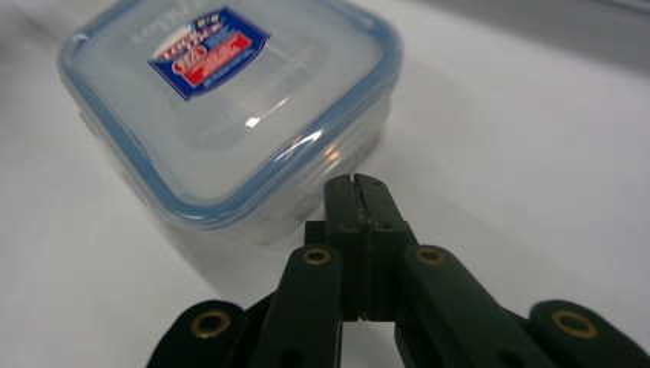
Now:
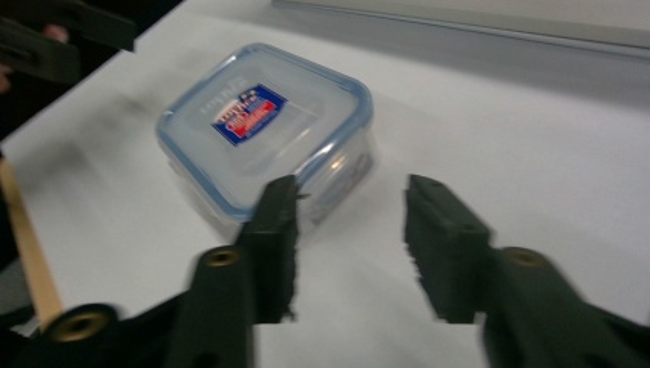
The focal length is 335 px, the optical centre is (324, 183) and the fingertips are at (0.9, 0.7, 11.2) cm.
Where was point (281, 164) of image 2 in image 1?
[261, 135]
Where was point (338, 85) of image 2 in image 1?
[349, 20]
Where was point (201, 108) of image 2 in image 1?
[133, 34]
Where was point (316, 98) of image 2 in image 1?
[315, 38]
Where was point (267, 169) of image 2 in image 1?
[238, 143]
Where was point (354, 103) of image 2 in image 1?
[376, 52]
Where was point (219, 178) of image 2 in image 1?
[157, 152]
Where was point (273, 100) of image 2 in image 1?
[248, 33]
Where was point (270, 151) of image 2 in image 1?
[243, 113]
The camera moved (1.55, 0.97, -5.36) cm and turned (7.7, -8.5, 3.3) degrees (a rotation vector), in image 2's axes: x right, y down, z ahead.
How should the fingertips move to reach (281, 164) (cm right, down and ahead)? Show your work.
Same point in image 1: (261, 135)
Lens distortion: small
Without the rotation = (261, 135) rotated by (-7.7, 8.5, -3.3) degrees = (311, 183)
Parallax in x = 311 - 281 = 30 px
Pixels from centre = 311 - 324 = -13 px
Depth = (focal length * move right - pixels from centre * move ahead) / parallax = (335 * 1.55 - (-13) * (-5.36)) / 30 = (519.25 - 69.68) / 30 = 449.57 / 30 = 15.0 cm
Right of the camera = (x - centre x) * depth / focal length = (281 - 324) * 15.0 / 335 = -1.9 cm
Down from the camera = (y - centre y) * depth / focal length = (164 - 183) * 15.0 / 335 = -0.9 cm
Offset = (right, down, depth) - fingertips = (-1.9, -0.9, 15.0) - (0.9, 0.7, 11.2) = (-2.8, -1.6, 3.8) cm
Between the fingers? no
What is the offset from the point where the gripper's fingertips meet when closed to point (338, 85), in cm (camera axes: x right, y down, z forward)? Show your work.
Same point in image 1: (349, 20)
Lens distortion: small
Without the rotation = (349, 20) rotated by (-7.7, 8.5, -3.3) degrees = (389, 68)
Parallax in x = 389 - 338 = 51 px
Pixels from centre = 389 - 324 = 65 px
Depth = (focal length * move right - pixels from centre * move ahead) / parallax = (335 * 1.55 - 65 * (-5.36)) / 51 = (519.25 - (-348.4)) / 51 = 867.65 / 51 = 17.0 cm
Right of the camera = (x - centre x) * depth / focal length = (338 - 324) * 17.0 / 335 = 0.7 cm
Down from the camera = (y - centre y) * depth / focal length = (85 - 183) * 17.0 / 335 = -5.0 cm
Offset = (right, down, depth) - fingertips = (0.7, -5.0, 17.0) - (0.9, 0.7, 11.2) = (-0.2, -5.7, 5.8) cm
Between the fingers? no
